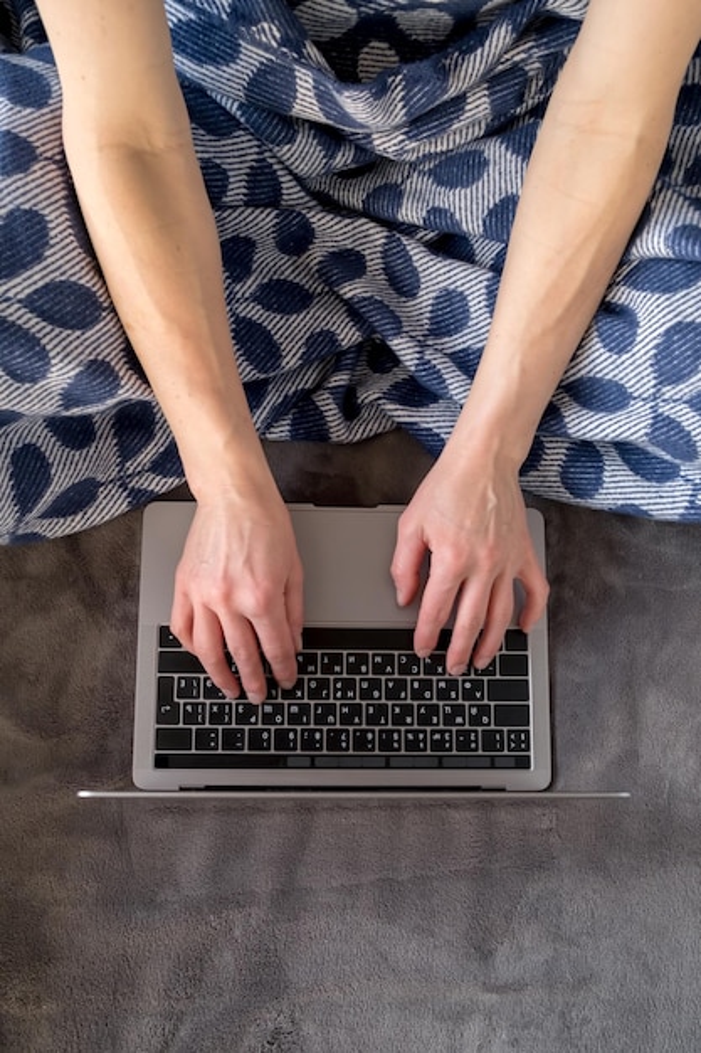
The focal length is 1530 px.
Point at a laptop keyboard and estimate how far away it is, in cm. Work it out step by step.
Location: (350, 707)
Opposite edges: (158, 714), (528, 703)
Apparent size = √((528 − 158)² + (714 − 703)²) = 370 px
True size ≈ 27.3 cm
Depth = focal length × true size / apparent size = 1530 × 27.3 / 370 = 112.9 cm
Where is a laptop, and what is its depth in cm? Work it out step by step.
Location: (338, 683)
Opposite edges: (140, 660), (547, 710)
Apparent size = √((547 − 140)² + (710 − 660)²) = 410 px
True size ≈ 30.2 cm
Depth = focal length × true size / apparent size = 1530 × 30.2 / 410 = 112.7 cm
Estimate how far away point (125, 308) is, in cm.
102.7
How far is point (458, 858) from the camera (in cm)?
117.1
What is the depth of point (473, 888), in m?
1.169
